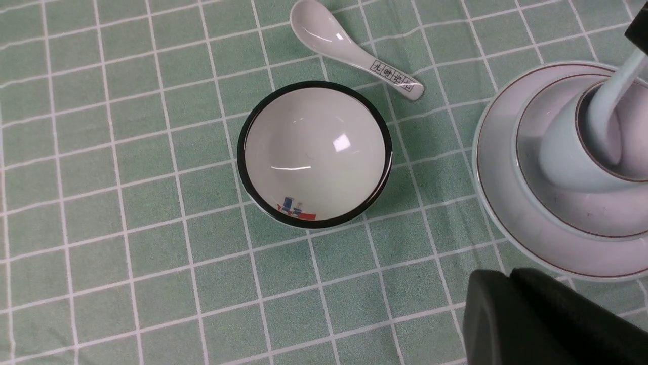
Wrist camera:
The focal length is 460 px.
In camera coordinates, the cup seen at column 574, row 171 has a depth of 31 cm.
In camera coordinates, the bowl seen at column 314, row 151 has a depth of 36 cm.
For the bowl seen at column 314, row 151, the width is 11 cm.
